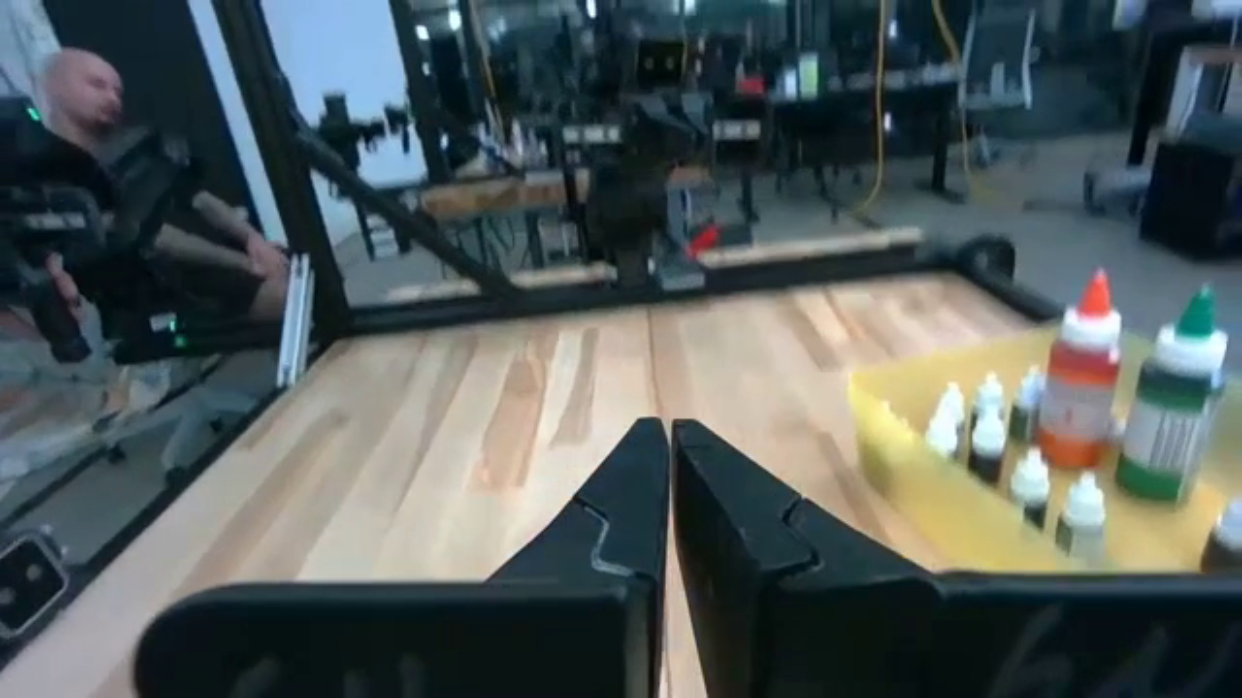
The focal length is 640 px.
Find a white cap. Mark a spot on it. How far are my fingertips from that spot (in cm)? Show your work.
Where the fingertips would meet: at (677, 452), depth ≈ 10.9 cm
White cap: at (1083, 503), depth ≈ 30.8 cm
Forward = object depth - fingertip depth = 30.8 - 10.9 = 19.9 cm
Right of the fingertips ≈ 21.9 cm
Down from the fingertips ≈ 6.0 cm
Straight-line distance = sqrt(forward^2 + right^2 + down^2) = sqrt(19.9^2 + 21.9^2 + 6.0^2) = 30.2 cm
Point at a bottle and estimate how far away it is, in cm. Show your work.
Position in the image: (1178, 390)
Edges: (1148, 497), (1207, 288)
Size in the image = sqrt((1207 - 1148)^2 + (497 - 288)^2) = 217 px
True size ≈ 11.9 cm
Distance from the camera = focal length * true size / size in the image = 640 * 11.9 / 217 = 35.1 cm
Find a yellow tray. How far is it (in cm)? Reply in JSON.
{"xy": [973, 524], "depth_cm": 30.1}
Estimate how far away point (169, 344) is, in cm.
77.3
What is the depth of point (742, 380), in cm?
54.8
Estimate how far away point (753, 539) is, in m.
0.068
